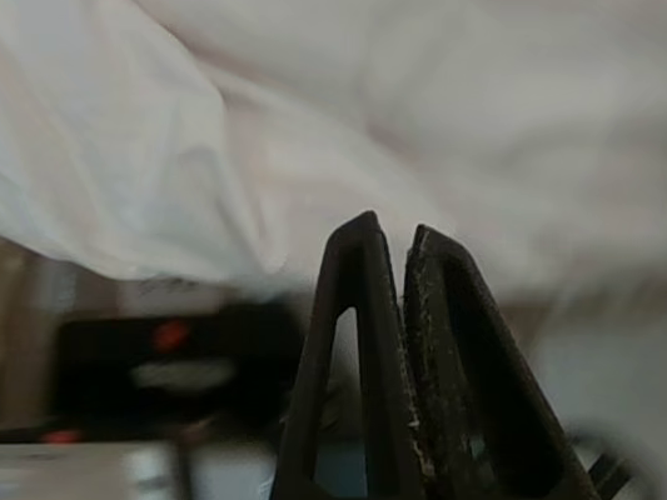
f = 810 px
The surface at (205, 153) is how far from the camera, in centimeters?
That's 35.2 cm.
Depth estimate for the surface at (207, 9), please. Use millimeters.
It's 351 mm away.
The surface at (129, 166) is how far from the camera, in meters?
0.361 m or so.
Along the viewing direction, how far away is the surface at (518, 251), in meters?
Depth: 0.408 m.
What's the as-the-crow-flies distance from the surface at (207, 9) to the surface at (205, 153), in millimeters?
61 mm
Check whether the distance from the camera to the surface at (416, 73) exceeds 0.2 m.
yes
